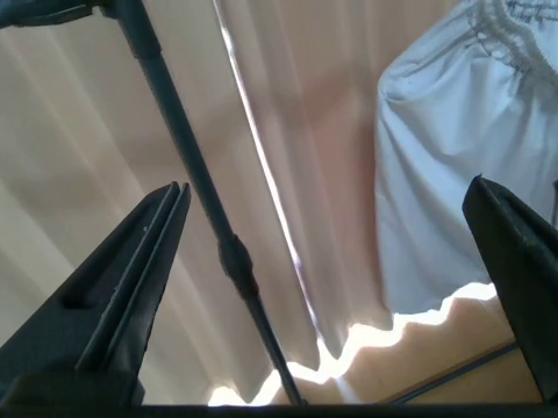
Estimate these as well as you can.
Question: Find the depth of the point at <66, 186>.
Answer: 61.7 centimetres

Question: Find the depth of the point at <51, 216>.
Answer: 63.5 centimetres

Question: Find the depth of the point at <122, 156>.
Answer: 60.4 centimetres

